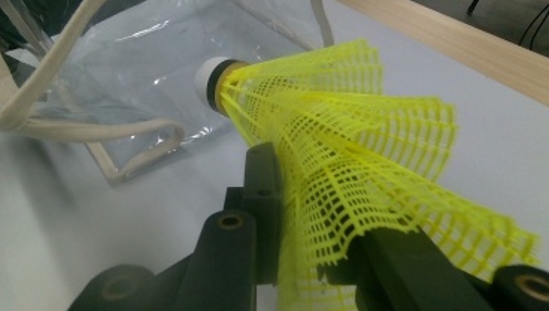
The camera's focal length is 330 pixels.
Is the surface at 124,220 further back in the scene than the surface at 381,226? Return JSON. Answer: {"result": true}
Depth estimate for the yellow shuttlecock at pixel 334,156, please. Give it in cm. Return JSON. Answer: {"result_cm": 9.1}
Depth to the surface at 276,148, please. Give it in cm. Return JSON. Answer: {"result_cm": 10.3}
